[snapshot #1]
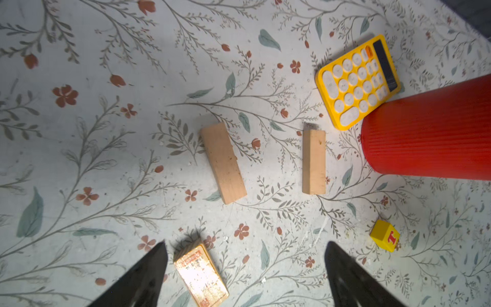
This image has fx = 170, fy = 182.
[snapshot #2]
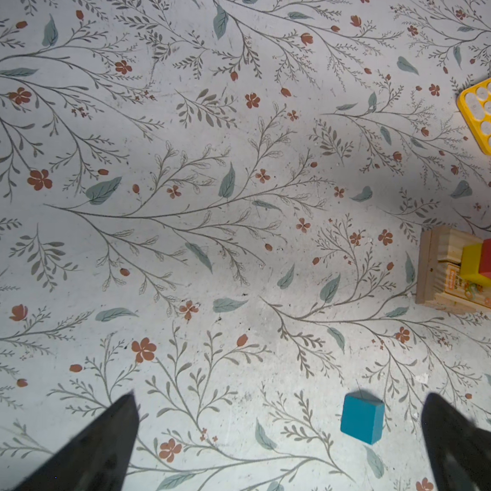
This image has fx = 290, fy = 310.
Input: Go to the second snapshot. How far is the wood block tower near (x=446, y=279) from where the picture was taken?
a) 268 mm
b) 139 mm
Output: a
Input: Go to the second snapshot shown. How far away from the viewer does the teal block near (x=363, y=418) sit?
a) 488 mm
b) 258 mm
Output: b
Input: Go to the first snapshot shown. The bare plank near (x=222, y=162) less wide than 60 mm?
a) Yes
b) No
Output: a
